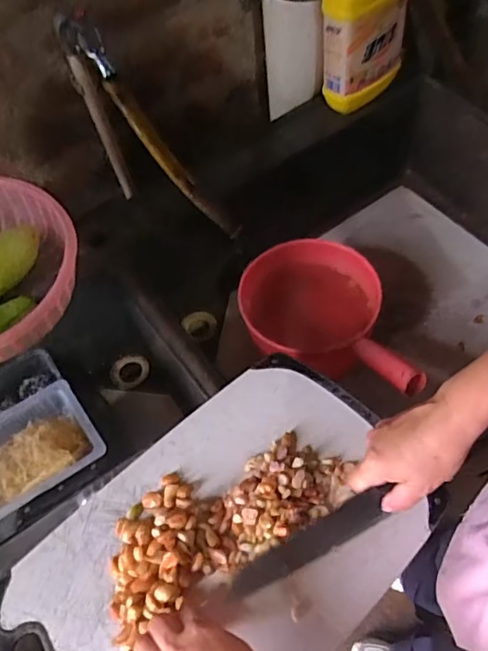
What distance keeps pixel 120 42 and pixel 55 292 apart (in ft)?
1.341

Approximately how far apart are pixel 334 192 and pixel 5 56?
51.0cm

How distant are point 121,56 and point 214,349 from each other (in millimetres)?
466

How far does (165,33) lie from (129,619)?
78.1 centimetres

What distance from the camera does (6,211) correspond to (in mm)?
786

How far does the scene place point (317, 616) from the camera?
45.2cm

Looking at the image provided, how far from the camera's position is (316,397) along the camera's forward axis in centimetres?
58.5

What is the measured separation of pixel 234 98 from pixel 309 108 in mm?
174

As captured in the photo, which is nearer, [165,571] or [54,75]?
[165,571]

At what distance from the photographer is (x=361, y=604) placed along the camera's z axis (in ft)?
1.494

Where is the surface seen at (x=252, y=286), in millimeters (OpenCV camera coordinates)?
(19, -53, 765)

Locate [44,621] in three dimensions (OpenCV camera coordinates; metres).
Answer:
(-0.185, 0.283, 0.498)

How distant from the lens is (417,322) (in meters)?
0.819

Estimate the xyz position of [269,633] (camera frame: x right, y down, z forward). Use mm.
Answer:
(25, 276, 449)

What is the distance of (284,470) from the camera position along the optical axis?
522 mm

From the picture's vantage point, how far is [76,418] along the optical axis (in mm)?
654

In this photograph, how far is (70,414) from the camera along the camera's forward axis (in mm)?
658

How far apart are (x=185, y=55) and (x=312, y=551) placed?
76.3cm

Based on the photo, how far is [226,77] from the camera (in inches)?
36.52
